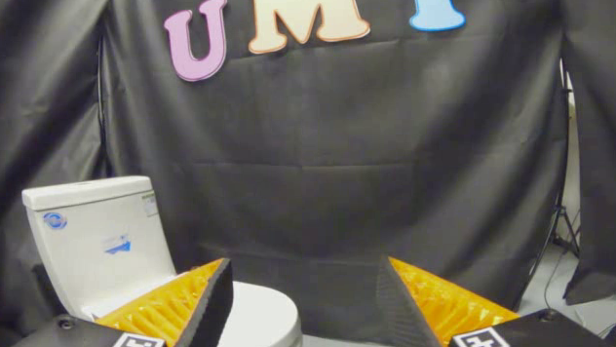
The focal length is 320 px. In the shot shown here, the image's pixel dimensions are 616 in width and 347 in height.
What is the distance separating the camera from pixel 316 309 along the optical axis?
1032 mm

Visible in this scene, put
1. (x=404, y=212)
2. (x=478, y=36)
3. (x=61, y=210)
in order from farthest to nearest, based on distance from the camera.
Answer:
(x=404, y=212)
(x=478, y=36)
(x=61, y=210)

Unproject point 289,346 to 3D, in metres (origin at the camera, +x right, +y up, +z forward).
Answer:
(-0.029, -0.330, 0.456)

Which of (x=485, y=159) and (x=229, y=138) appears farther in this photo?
(x=229, y=138)

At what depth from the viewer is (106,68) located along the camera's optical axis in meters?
1.011

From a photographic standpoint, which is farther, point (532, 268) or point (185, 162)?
point (185, 162)

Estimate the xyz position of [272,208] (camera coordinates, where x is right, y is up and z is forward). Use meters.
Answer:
(-0.112, -0.127, 1.006)

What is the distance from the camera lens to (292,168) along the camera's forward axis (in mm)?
950

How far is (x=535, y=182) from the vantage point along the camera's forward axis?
0.732 metres

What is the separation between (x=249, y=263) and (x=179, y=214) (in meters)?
0.325

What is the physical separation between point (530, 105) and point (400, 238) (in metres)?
0.570

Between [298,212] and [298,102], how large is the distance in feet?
1.243

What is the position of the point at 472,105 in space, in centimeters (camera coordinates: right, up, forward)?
(43.3, 19.4, 74.2)

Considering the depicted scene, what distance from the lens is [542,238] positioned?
741 mm

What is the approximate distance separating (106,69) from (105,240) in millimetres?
811

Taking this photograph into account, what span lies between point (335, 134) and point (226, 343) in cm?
66.1

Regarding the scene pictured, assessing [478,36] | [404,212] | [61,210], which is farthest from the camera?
[404,212]

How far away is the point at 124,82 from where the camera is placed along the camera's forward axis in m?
1.025

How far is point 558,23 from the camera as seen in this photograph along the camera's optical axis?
59.3cm

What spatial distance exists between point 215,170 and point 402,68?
68.9cm

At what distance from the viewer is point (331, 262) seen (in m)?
0.985

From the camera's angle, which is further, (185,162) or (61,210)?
(185,162)

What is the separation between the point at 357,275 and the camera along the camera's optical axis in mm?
965
